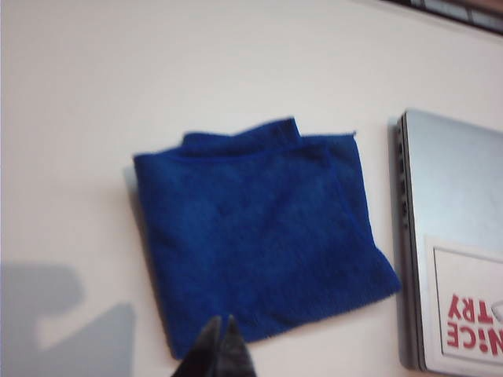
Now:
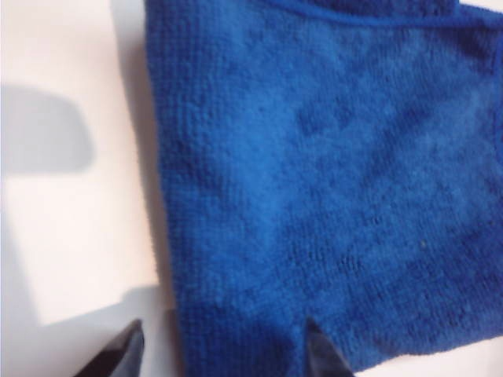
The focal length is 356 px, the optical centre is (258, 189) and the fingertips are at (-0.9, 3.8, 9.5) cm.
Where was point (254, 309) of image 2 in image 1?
[201, 302]
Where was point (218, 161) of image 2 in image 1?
[173, 234]
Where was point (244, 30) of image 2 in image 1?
[180, 176]
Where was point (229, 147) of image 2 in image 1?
[178, 227]
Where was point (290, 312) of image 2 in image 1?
[223, 303]
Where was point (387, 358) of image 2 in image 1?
[284, 326]
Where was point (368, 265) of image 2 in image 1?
[266, 276]
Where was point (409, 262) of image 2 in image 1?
[291, 272]
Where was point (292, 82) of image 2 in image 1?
[212, 192]
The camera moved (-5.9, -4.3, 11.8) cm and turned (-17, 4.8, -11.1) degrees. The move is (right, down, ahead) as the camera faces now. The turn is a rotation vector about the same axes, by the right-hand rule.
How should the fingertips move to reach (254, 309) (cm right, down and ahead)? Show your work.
Match in image 1: (201, 302)
Lens distortion: small
Without the rotation = (201, 302) rotated by (17, -4.8, 11.1) degrees = (163, 179)
Disparity in y = 179 - 309 = -130 px
Pixels from centre = 179 - 189 = -10 px
Depth = (focal length · move down - pixels from centre · move ahead) / disparity = (356 · (-4.3) - (-10) · 11.8) / (-130) = (-1530.8 - (-118)) / (-130) = -1412.8 / (-130) = 10.9 cm
Right of the camera = (x - centre x) · depth / focal length = (254 - 258) · 10.9 / 356 = -0.1 cm
Down from the camera = (y - centre y) · depth / focal length = (309 - 189) · 10.9 / 356 = 3.7 cm
From the fingertips = (right, down, depth) - fingertips = (-0.1, 3.7, 10.9) - (-0.9, 3.8, 9.5) = (0.8, -0.1, 1.4) cm
Between the fingers? maybe
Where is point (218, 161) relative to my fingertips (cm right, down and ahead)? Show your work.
Match in image 1: (173, 234)
Lens distortion: small
Without the rotation = (173, 234) rotated by (17, -4.8, 11.1) degrees = (142, 107)
Disparity in x = 142 - 218 = -76 px
Pixels from centre = 142 - 258 = -116 px
Depth = (focal length · move right - pixels from centre · move ahead) / disparity = (356 · (-5.9) - (-116) · 11.8) / (-76) = (-2100.4 - (-1368.8)) / (-76) = -731.6 / (-76) = 9.6 cm
Right of the camera = (x - centre x) · depth / focal length = (218 - 258) · 9.6 / 356 = -1.1 cm
Down from the camera = (y - centre y) · depth / focal length = (161 - 189) · 9.6 / 356 = -0.8 cm
From the fingertips = (right, down, depth) - fingertips = (-1.1, -0.8, 9.6) - (-0.9, 3.8, 9.5) = (-0.2, -4.6, 0.1) cm
Between the fingers? no
